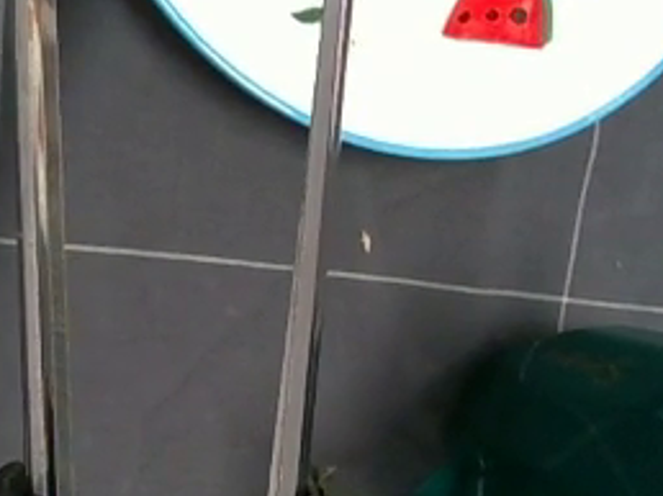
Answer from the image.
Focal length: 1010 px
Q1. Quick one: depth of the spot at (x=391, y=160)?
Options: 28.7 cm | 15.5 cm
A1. 28.7 cm

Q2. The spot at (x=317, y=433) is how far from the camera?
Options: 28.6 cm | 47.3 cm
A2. 28.6 cm

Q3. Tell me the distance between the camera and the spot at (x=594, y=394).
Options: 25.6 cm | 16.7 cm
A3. 25.6 cm

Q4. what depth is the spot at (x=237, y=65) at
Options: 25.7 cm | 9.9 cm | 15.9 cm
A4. 25.7 cm

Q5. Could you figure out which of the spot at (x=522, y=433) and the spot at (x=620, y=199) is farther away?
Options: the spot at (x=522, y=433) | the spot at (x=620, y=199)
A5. the spot at (x=620, y=199)

